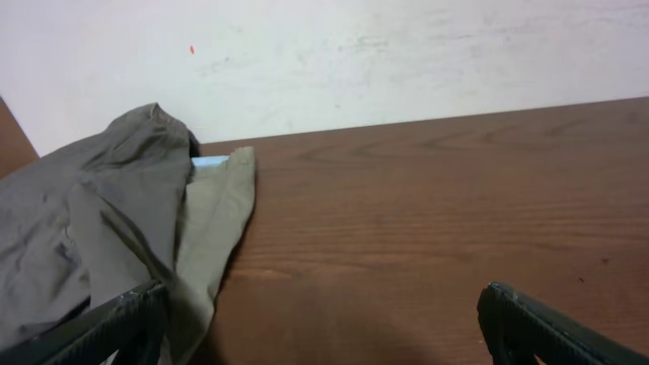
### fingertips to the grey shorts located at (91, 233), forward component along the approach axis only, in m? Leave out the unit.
0.123

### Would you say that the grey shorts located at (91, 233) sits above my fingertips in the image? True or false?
true

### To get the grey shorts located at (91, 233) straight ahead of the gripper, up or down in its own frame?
down

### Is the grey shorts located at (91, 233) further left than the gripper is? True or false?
true

